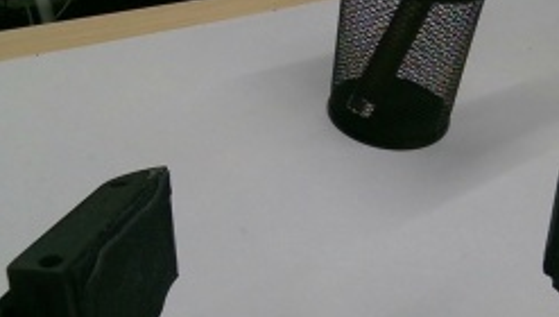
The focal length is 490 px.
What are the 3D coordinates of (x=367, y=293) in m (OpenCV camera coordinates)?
(0.041, 0.062, 0.218)

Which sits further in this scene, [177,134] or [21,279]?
[177,134]

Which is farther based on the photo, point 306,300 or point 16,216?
point 16,216

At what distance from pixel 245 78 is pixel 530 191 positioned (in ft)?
0.68

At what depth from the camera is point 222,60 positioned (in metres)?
0.39

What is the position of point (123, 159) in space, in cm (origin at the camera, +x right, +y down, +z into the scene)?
(-8.7, 0.1, 28.9)

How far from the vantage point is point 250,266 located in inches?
9.07

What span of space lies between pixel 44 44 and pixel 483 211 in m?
0.37

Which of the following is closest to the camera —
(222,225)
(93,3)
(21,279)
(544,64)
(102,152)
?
(21,279)

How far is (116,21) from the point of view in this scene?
47.7 centimetres

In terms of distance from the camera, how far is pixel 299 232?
0.811ft

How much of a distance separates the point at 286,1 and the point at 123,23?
0.17 metres

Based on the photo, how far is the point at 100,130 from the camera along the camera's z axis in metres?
0.31

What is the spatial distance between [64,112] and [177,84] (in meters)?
0.07

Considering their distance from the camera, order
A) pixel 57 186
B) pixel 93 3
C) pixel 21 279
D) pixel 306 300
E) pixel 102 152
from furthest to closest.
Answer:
pixel 93 3
pixel 102 152
pixel 57 186
pixel 306 300
pixel 21 279

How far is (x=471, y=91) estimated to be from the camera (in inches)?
14.24

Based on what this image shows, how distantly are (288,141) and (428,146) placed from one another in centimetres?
8.9

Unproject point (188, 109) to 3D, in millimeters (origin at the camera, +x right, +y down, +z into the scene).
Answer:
(-58, -31, 331)

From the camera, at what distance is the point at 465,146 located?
308mm

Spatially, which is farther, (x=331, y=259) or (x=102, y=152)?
(x=102, y=152)

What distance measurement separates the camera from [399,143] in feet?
0.98

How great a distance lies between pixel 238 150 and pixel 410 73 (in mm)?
109

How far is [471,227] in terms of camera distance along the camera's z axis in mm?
251
